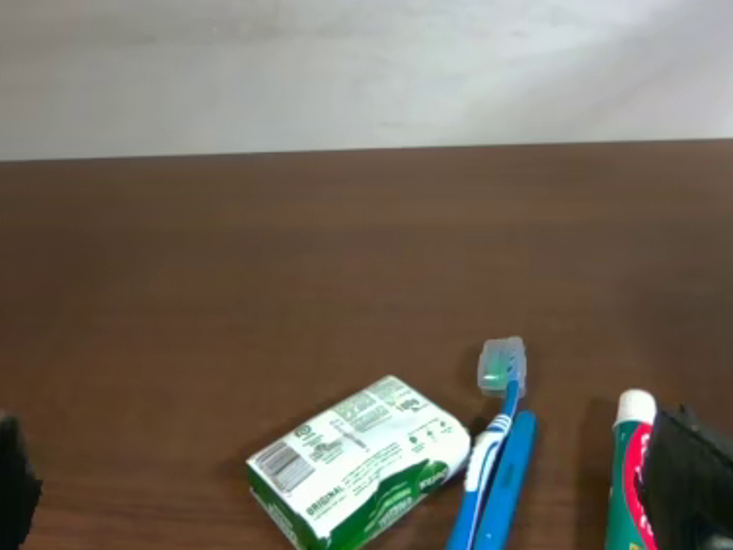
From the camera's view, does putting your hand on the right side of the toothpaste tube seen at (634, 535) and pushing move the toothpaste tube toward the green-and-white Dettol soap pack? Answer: yes
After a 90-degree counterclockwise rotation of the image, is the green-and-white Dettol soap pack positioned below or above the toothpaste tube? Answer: below
